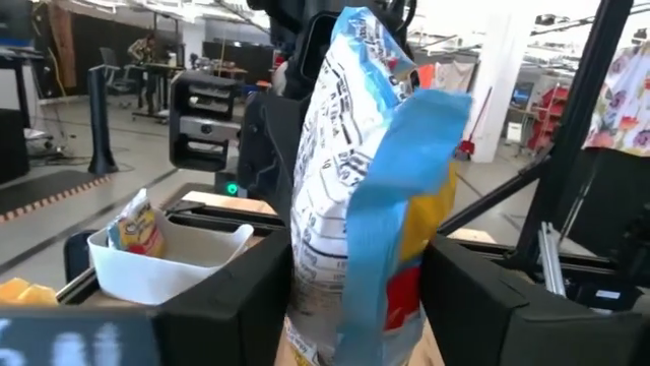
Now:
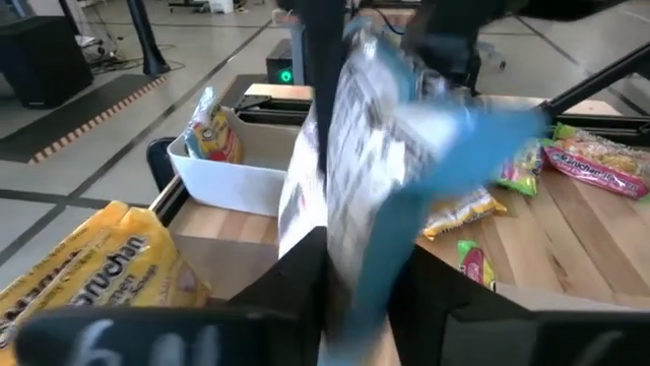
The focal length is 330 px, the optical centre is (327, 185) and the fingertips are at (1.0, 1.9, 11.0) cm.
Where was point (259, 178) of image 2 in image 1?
[172, 272]
